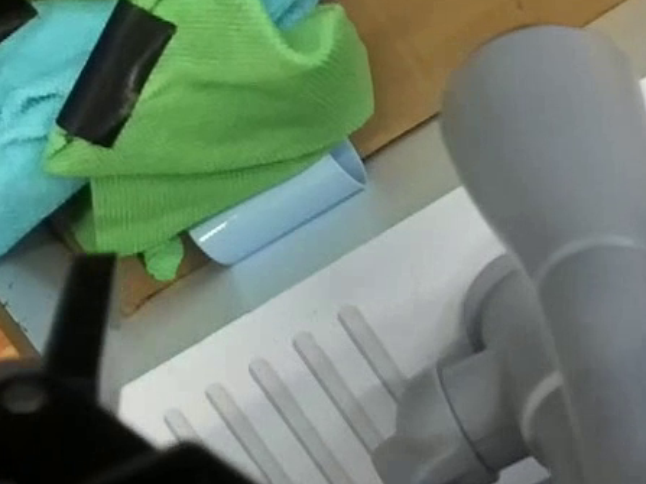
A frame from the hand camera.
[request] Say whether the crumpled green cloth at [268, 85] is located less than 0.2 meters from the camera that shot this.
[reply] no
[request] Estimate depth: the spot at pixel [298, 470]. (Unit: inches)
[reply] 15.4 inches
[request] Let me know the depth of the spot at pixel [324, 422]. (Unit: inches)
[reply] 15.2 inches
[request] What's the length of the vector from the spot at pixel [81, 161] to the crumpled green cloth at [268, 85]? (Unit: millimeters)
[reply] 74 millimeters
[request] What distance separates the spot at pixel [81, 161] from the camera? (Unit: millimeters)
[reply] 356 millimeters
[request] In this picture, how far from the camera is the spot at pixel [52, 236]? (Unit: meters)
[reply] 0.445 meters
